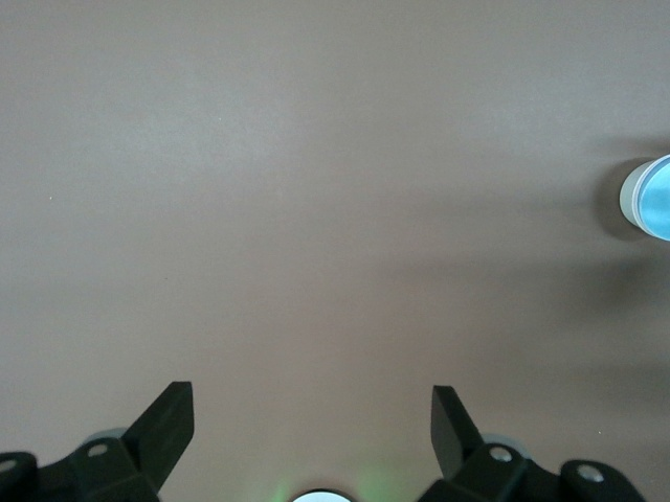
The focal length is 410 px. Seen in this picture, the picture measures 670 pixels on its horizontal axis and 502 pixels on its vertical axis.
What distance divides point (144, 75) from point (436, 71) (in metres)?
0.408

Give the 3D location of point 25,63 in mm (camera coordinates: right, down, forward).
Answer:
(-438, -269, 564)

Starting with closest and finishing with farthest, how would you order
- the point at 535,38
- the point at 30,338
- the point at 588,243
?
the point at 535,38, the point at 588,243, the point at 30,338

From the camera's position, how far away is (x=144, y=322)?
2.102 feet

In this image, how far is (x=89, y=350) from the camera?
2.138 feet

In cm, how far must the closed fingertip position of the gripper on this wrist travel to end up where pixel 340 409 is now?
53.9

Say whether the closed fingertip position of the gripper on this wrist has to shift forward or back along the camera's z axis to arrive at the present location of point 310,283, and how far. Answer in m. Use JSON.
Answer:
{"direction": "forward", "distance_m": 0.461}

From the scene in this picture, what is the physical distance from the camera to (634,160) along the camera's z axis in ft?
1.918

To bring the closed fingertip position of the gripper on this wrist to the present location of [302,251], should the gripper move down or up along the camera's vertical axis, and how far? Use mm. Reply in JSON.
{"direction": "up", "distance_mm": 68}

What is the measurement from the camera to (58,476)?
10.3cm

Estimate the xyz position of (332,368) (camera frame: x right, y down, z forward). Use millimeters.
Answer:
(-10, 182, 653)

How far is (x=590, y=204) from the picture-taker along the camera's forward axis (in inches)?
23.52

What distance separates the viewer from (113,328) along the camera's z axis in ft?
2.111

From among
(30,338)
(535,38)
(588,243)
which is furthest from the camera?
(30,338)

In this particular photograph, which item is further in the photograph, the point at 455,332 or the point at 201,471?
the point at 201,471

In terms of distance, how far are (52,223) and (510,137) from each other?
2.268 ft

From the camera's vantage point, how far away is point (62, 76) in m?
0.568

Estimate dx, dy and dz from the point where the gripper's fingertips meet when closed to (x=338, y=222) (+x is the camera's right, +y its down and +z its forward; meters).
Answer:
(0.011, -0.112, 0.442)

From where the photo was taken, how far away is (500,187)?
594 mm

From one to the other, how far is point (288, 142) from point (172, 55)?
0.199 metres

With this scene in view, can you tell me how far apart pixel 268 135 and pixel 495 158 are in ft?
1.082

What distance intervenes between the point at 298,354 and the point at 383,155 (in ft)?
1.098

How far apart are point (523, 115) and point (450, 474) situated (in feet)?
1.872

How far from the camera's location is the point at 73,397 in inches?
26.34

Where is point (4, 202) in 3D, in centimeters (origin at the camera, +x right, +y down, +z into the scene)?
(-50.1, -8.0, 60.4)

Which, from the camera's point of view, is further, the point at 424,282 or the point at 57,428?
the point at 57,428
